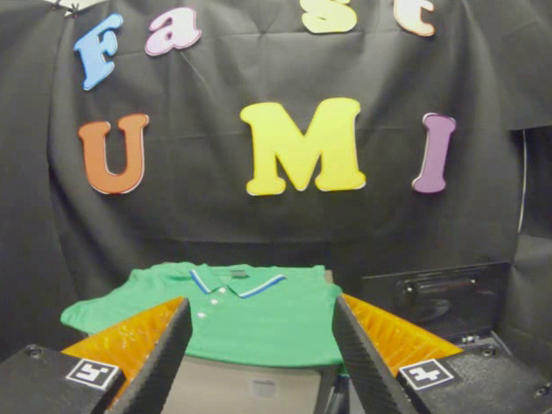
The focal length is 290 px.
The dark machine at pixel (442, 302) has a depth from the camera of 19 in.
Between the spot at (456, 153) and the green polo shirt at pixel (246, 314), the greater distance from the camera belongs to the spot at (456, 153).
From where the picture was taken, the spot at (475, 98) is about 30 in away.
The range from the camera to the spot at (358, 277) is 36 in.
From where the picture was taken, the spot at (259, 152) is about 33 in away.
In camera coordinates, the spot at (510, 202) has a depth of 29 in.
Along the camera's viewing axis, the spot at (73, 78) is 32 in out.
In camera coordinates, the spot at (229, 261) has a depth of 36 in.
